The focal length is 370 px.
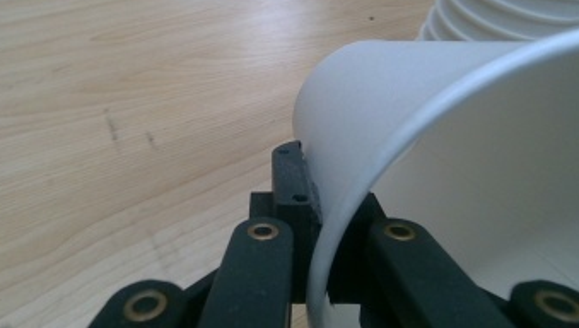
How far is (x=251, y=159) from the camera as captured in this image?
24.5 cm

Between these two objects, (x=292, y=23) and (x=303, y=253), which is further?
(x=292, y=23)

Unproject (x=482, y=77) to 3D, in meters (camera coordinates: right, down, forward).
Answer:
(0.034, -0.015, 0.066)

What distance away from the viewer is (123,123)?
0.244 metres

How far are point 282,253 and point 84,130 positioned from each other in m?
0.219

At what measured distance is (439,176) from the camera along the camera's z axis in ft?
0.562

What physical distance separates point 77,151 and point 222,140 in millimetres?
92

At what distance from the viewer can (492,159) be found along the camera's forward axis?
14.9cm

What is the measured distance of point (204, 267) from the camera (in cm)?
20.0

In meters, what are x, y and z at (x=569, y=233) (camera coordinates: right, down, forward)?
(0.091, 0.022, 0.126)

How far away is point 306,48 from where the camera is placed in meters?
0.318

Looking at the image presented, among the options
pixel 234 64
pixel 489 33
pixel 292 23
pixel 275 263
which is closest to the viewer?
pixel 275 263

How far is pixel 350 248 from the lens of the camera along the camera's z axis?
0.270ft

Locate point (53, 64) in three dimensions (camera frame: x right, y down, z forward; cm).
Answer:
(-17.9, -7.6, 26.7)

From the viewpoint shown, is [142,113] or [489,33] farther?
[142,113]

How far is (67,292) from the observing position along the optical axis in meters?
0.181

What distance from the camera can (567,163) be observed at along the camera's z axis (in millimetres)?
117

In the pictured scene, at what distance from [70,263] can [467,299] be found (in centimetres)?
19.6

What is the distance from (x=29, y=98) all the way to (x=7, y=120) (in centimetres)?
2.2

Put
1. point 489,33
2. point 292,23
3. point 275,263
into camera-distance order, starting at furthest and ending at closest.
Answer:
point 292,23
point 489,33
point 275,263

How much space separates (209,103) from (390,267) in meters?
0.224

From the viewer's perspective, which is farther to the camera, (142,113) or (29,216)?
(142,113)

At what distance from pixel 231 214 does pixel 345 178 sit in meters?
0.154
